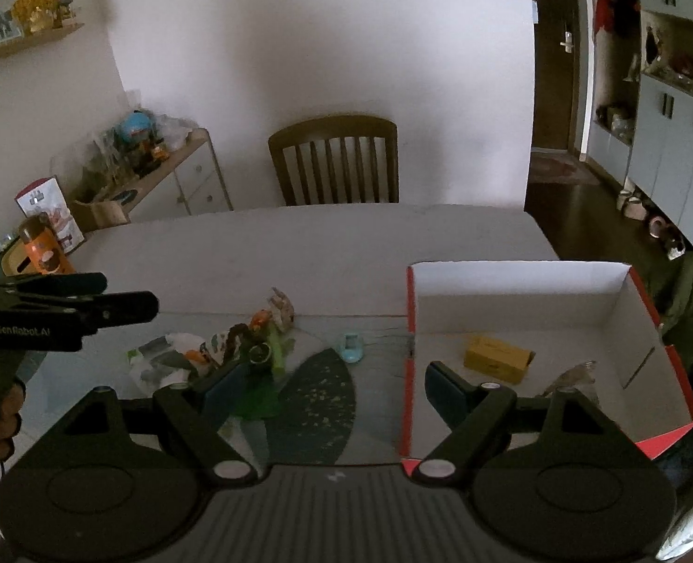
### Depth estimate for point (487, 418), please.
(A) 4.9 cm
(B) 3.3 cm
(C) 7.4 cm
(C) 7.4 cm

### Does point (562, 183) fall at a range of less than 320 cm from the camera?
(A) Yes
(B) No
(A) Yes

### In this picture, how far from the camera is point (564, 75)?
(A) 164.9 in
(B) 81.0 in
(B) 81.0 in

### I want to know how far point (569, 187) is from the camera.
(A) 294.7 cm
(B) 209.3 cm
(B) 209.3 cm

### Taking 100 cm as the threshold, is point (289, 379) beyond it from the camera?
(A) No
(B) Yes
(A) No

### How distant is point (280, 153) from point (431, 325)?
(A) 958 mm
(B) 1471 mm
(A) 958 mm

